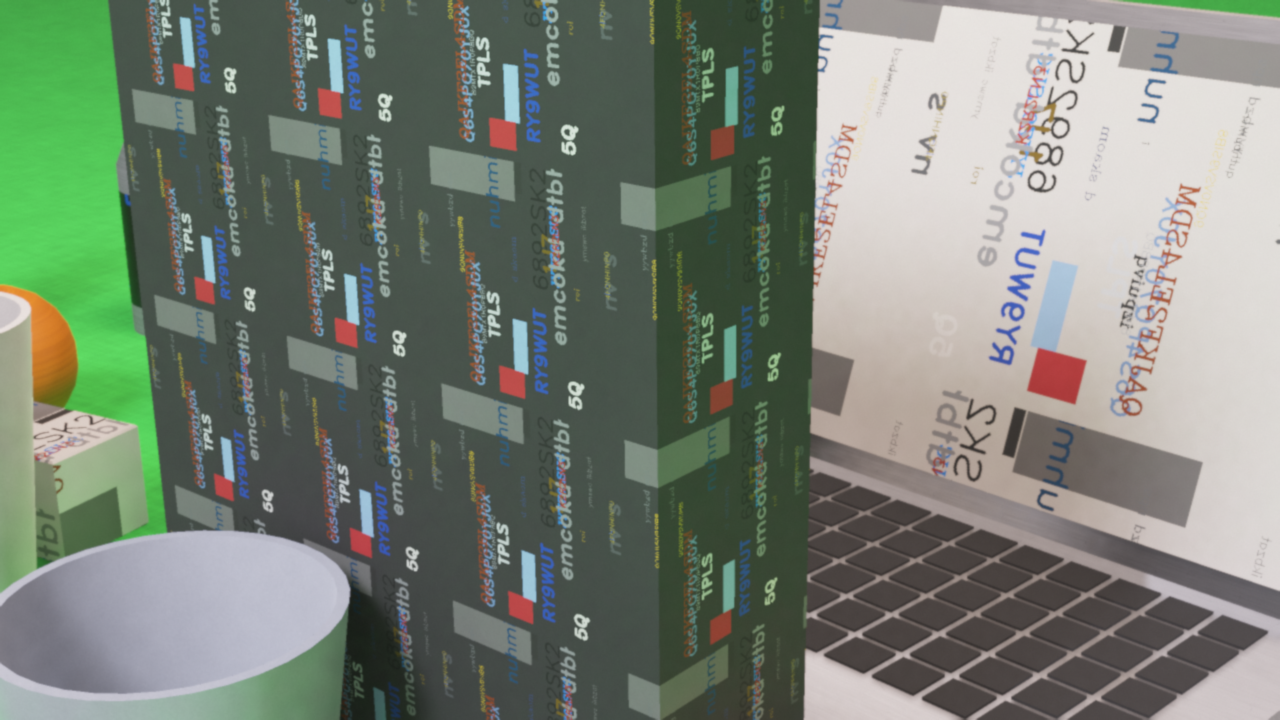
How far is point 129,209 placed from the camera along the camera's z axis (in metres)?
0.88

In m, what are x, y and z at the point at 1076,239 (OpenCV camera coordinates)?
(0.158, -0.044, 0.636)

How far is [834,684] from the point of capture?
53.7 cm

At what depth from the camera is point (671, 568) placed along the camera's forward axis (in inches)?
14.76

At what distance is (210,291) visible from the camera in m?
0.45

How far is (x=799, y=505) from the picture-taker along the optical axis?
1.342ft

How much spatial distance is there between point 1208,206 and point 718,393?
29.5 cm

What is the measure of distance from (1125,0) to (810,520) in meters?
1.51

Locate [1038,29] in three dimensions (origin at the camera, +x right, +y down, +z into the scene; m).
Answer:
(0.148, -0.123, 0.655)

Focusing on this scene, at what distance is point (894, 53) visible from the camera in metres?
0.70

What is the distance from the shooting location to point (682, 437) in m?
0.37

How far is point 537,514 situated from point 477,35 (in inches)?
4.16

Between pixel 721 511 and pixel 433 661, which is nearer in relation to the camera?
pixel 721 511

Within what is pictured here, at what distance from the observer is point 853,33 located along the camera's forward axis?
713 mm

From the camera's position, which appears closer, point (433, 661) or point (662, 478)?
point (662, 478)

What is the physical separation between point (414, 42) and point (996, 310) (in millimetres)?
335

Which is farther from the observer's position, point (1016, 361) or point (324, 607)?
point (1016, 361)

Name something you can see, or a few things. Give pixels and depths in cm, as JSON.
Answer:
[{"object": "laptop", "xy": [1045, 363], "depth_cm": 63.9}]
